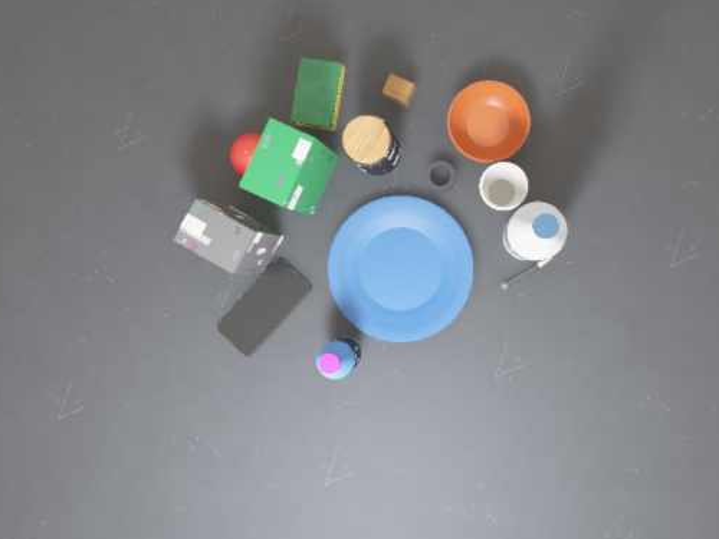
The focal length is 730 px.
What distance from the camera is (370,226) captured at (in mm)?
1159

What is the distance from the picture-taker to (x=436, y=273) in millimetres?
1149

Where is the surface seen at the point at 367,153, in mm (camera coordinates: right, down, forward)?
(11, -165, 1030)

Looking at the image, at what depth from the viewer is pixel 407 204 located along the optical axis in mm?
1146

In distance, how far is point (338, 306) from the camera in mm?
1162

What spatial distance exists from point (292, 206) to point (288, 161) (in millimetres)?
72

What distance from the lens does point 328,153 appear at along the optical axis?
1.102m

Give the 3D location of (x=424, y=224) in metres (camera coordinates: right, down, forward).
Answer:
(0.103, -0.071, 1.147)

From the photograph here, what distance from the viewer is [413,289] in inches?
45.48

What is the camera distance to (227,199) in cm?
120.5

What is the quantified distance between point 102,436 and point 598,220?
0.869 meters

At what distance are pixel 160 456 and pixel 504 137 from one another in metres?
0.753

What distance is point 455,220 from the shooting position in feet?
3.717

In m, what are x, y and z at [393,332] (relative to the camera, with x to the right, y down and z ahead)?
(0.054, 0.098, 1.151)

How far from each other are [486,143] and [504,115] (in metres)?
0.051

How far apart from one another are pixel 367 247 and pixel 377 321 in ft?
0.384

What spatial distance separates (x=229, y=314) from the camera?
1.197 m
